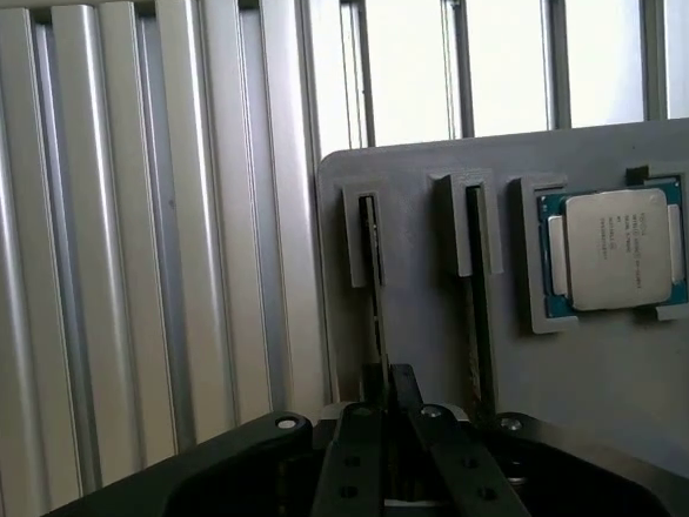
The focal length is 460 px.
**I'm wondering how far the ram near (375,277) is from the square processor chip near (616,250). A rough figure will do.**
Approximately 3 in.

**The spot at (68,115) or the ram near (375,277): which one is nearer the camera?**
The closer one is the ram near (375,277).

**Which of the two, the square processor chip near (616,250) or the spot at (153,413), is further from the camera?**
the spot at (153,413)

**The spot at (482,195) vs the grey holder near (633,378): is the first one farther from the camera?**
No

**Find the depth of the spot at (147,243). A rough figure will do.**
Close to 7 in.

**Tell me how far into the scene the spot at (72,99) sits, measured from the camera. A rough figure will do.**
7 in or so.

**how far away is the spot at (536,186) from the camera in this shot
A rough figure will do.**
The depth is 6 in.

